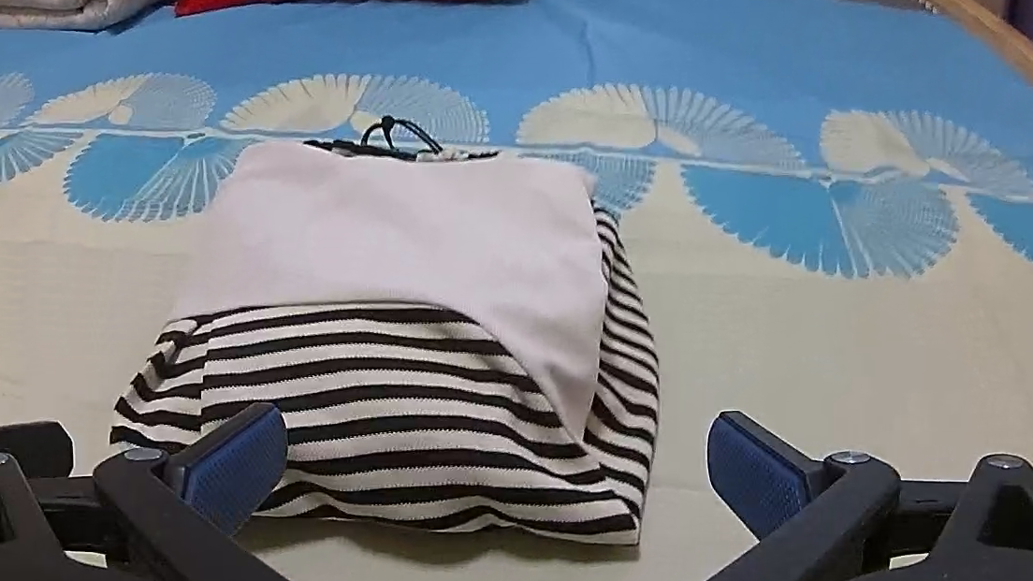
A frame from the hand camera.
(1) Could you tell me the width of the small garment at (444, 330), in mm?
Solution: Best guess: 270 mm.
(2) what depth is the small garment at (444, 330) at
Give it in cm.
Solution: It's about 32.5 cm away.
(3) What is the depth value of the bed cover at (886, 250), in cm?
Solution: It's 50.5 cm away.
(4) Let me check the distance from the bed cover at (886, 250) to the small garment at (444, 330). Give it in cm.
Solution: I'd say 38.4 cm.
